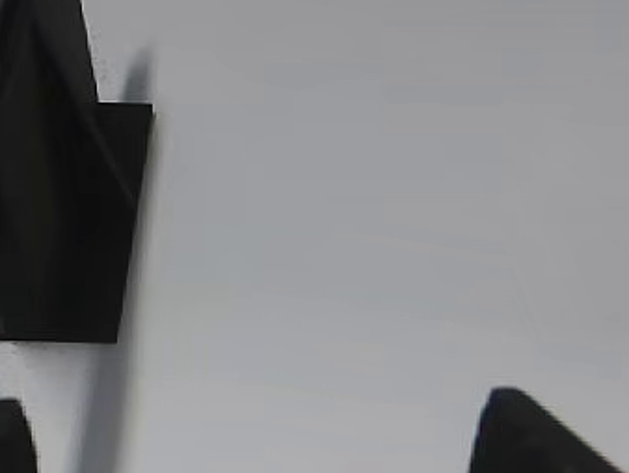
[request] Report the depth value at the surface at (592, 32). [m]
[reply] 0.564 metres.
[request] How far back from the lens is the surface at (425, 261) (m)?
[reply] 0.445 metres.
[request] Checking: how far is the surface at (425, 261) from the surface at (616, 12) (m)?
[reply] 0.238 metres.
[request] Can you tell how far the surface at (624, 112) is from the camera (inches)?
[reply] 20.4 inches.
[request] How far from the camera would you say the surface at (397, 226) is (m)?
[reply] 0.458 metres.
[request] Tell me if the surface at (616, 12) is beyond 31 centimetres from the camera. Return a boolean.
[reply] True
